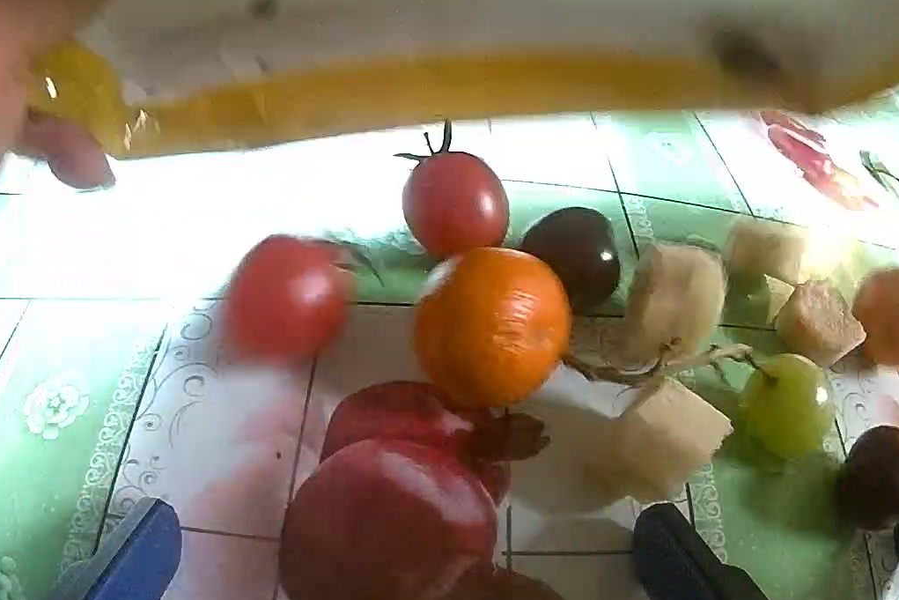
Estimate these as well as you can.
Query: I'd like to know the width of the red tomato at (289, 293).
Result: 1.2 inches
